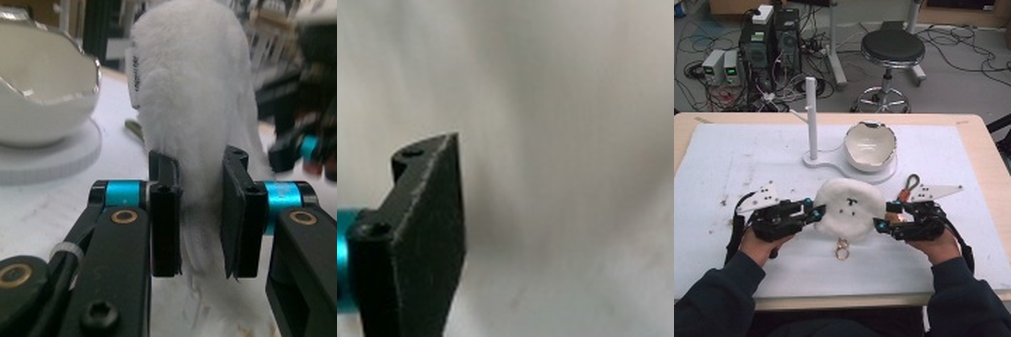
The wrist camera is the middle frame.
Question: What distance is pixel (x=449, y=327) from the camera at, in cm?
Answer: 18.1 cm.

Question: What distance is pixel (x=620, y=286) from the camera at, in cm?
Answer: 17.2 cm.

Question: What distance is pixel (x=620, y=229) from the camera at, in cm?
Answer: 18.6 cm.

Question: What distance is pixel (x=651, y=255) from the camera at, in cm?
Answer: 17.6 cm.

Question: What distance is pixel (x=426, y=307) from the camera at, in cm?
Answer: 9.0 cm.

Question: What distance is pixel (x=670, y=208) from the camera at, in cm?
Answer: 18.6 cm.

